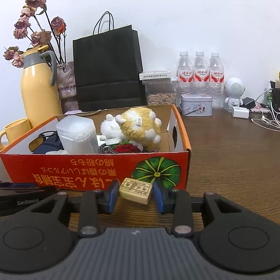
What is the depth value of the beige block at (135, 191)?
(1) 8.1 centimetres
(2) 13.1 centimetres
(2) 13.1 centimetres
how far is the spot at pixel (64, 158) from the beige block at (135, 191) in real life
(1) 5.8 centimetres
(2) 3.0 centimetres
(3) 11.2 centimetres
(3) 11.2 centimetres
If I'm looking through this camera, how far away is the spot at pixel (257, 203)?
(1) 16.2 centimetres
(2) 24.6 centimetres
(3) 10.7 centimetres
(1) 16.2 centimetres
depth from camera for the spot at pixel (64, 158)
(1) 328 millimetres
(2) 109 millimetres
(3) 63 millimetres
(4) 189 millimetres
(4) 189 millimetres
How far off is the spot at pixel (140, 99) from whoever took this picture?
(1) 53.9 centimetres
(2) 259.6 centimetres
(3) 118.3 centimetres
(1) 53.9 centimetres
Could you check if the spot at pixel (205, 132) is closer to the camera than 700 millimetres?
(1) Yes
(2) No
(1) Yes
